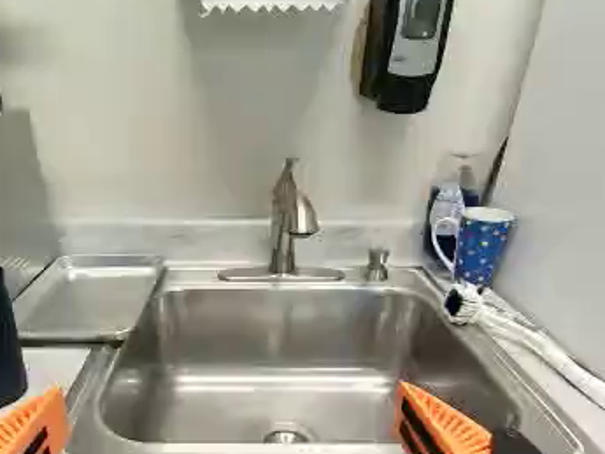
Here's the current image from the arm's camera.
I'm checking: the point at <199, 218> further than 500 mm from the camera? yes
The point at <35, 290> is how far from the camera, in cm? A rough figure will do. It's roughly 66 cm from the lens.
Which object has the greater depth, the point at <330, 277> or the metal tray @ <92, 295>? That would be the point at <330, 277>.
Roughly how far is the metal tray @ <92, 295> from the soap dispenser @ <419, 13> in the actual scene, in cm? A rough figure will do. I'd say 70 cm.
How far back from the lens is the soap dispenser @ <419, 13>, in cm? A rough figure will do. The depth is 73 cm.
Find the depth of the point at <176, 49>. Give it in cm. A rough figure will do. Looks like 77 cm.
